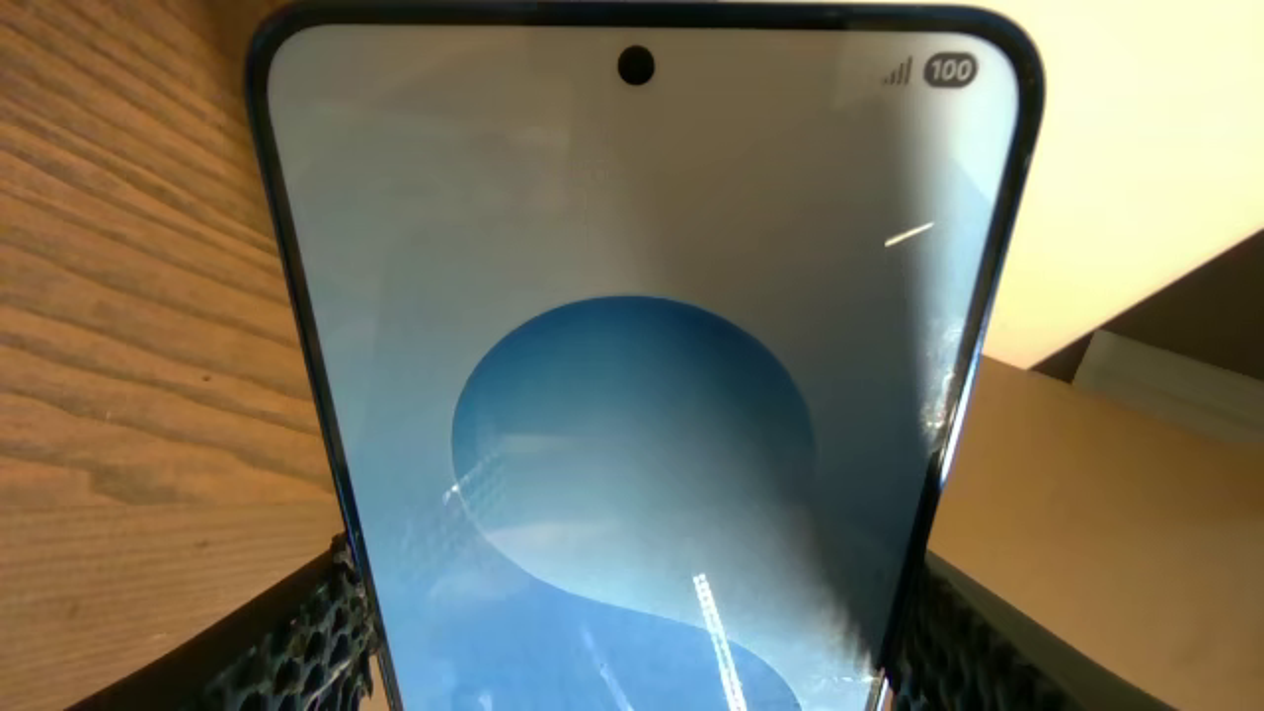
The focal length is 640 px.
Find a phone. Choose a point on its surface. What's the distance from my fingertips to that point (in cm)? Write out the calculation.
Where the fingertips would meet: pixel (630, 583), depth ≈ 9.5 cm
Phone: pixel (642, 214), depth ≈ 6.7 cm
Forward = object depth − fingertip depth = 6.7 − 9.5 = -2.8 cm
Right of the fingertips ≈ 0.2 cm
Down from the fingertips ≈ -4.9 cm
Distance = √(forward² + right² + down²) = √((-2.8)² + 0.2² + (-4.9)²) = 5.6 cm
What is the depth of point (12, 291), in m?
0.151
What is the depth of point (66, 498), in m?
0.180
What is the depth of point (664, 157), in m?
0.065
